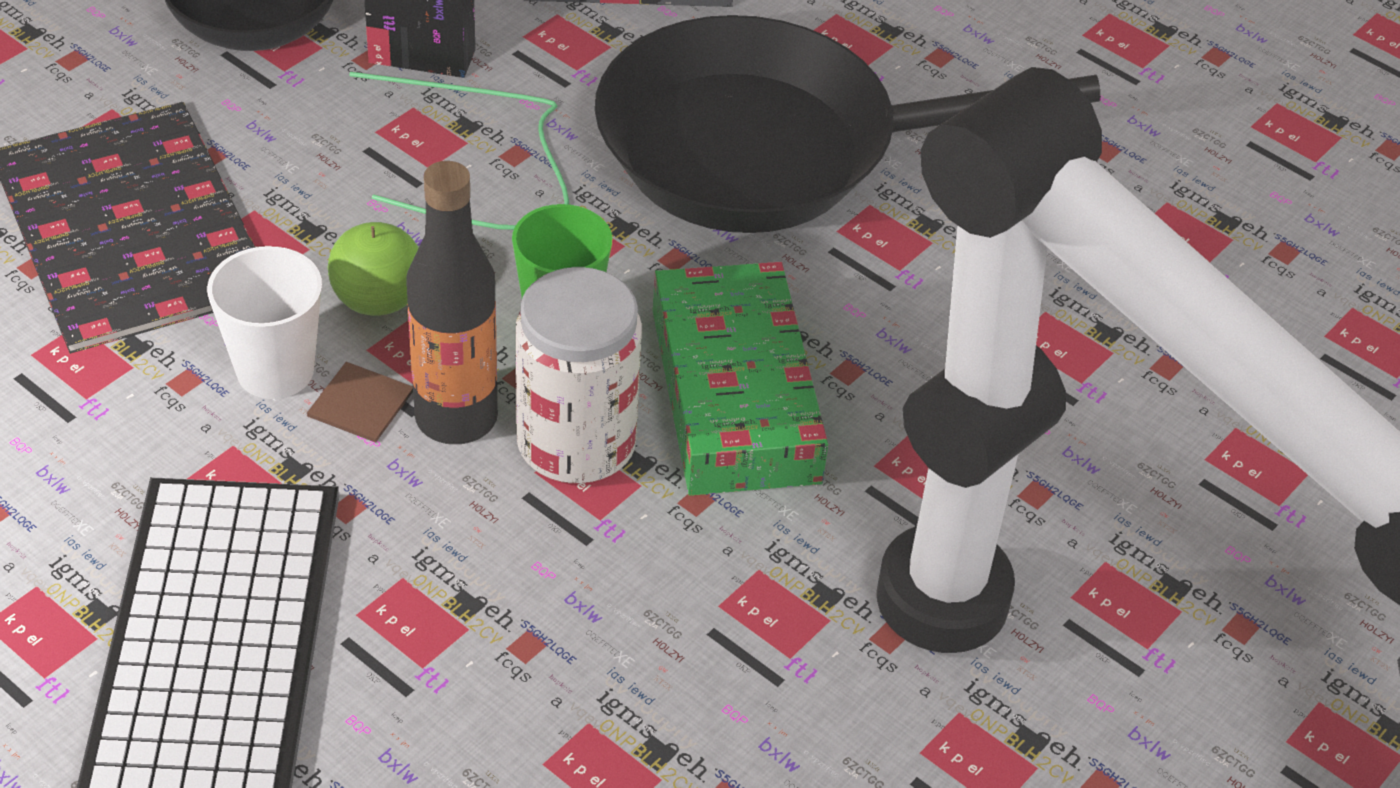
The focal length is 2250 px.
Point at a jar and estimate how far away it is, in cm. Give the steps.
Position in the image: (577, 374)
Edge pixels: (579, 267), (579, 482)
Size in the image = 482 - 267 = 215 px
Physical size ~ 15.4 cm
Distance = focal length * physical size / size in the image = 2250 * 15.4 / 215 = 161.2 cm
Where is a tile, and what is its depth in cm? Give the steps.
Position in the image: (360, 401)
Edge pixels: (325, 388), (395, 415)
Size in the image = sqrt((395 - 325)**2 + (415 - 388)**2) = 75 px
Physical size ~ 5.7 cm
Distance = focal length * physical size / size in the image = 2250 * 5.7 / 75 = 171.0 cm
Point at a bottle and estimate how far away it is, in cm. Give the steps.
Position in the image: (452, 316)
Edge pixels: (408, 304), (495, 300)
Size in the image = sqrt((495 - 408)**2 + (304 - 300)**2) = 87 px
Physical size ~ 5.8 cm
Distance = focal length * physical size / size in the image = 2250 * 5.8 / 87 = 150.0 cm
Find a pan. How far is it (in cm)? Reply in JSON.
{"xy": [754, 120], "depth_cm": 185.8}
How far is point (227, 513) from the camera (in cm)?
153.5
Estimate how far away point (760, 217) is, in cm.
173.7
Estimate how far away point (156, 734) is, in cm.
141.4
